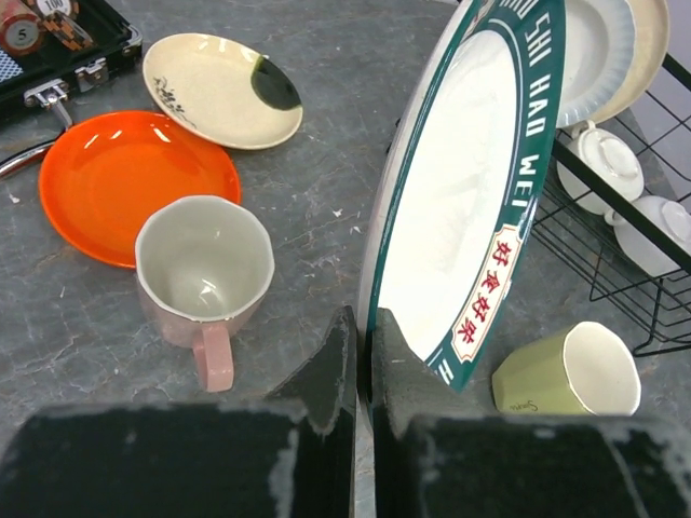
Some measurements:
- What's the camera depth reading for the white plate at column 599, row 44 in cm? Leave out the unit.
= 53.4
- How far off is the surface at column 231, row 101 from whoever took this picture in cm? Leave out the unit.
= 47.3
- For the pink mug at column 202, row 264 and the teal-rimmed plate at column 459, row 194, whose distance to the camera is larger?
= pink mug
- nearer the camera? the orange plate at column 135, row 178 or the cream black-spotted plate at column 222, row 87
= orange plate
